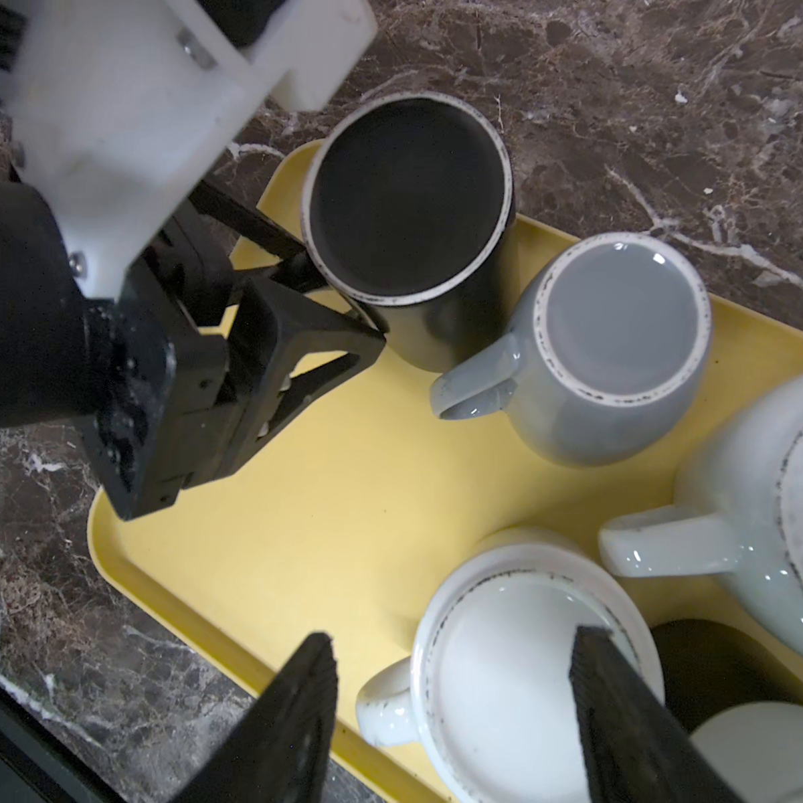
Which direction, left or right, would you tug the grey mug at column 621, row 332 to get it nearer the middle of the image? left
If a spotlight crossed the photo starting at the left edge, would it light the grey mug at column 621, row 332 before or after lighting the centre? after
